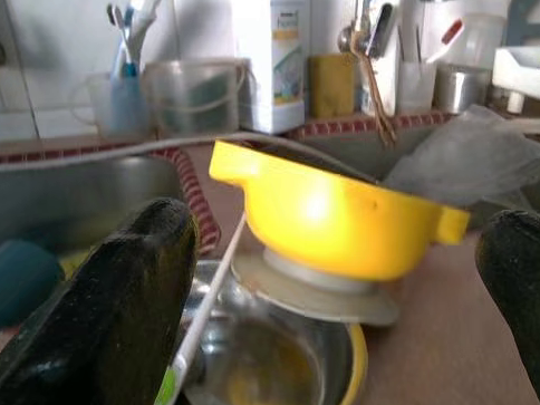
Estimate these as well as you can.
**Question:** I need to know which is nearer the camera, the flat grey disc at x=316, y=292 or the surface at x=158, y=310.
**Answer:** The surface at x=158, y=310 is in front.

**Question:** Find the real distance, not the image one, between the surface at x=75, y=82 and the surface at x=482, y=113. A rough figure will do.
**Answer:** roughly 519 mm

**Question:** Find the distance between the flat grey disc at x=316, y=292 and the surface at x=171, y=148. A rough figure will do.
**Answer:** 364 mm or so.

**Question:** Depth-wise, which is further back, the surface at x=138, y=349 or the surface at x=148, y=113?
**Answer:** The surface at x=148, y=113 is further away.

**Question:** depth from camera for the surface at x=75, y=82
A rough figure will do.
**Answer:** I'd estimate 573 mm.

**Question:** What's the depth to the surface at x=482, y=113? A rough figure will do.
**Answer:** I'd say 565 mm.

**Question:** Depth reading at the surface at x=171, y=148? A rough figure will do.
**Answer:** It's 532 mm away.

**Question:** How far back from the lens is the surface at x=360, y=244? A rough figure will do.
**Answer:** I'd estimate 201 mm.

